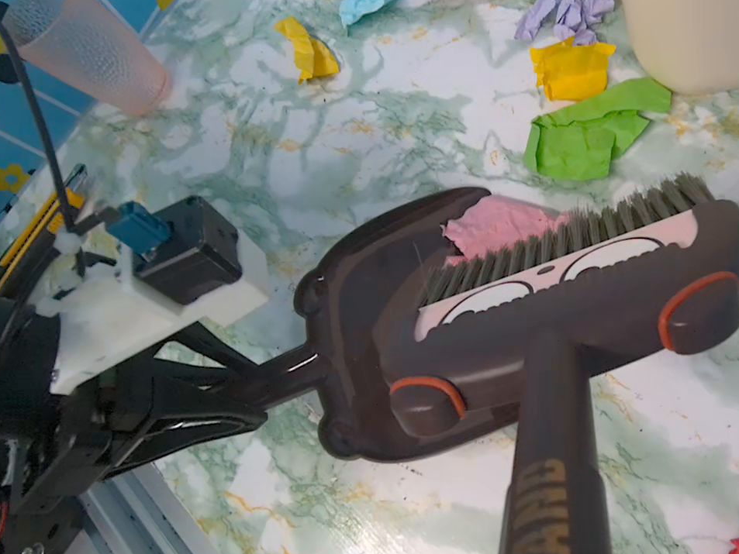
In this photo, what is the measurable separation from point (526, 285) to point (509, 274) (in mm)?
14

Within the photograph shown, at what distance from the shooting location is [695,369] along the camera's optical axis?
257 millimetres

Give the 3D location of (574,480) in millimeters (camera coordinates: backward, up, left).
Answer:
(-97, -39, -41)

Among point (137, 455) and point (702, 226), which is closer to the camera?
point (702, 226)

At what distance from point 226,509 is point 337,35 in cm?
38.2

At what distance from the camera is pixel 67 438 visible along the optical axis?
270 mm

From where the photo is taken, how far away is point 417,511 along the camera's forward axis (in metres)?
0.325

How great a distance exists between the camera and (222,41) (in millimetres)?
601

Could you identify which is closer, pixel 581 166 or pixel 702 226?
pixel 702 226

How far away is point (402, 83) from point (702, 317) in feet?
1.207

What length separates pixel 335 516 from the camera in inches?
14.01

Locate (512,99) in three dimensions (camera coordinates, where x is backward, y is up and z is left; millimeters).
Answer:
(-390, 128, -109)

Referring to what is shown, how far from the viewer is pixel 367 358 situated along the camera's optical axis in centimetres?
35.1

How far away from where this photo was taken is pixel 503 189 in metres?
0.368

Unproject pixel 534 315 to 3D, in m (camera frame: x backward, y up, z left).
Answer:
(-0.157, -0.011, -0.052)

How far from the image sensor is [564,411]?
0.383ft

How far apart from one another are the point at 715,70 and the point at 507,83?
15.7cm

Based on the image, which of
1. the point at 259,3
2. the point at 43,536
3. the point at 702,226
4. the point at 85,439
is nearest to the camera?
the point at 702,226

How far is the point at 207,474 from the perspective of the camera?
424 mm

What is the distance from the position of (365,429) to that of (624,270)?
0.216 m

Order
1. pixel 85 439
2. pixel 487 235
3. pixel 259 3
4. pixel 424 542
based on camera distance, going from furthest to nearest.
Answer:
pixel 259 3
pixel 487 235
pixel 424 542
pixel 85 439

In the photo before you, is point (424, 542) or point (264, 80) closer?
point (424, 542)
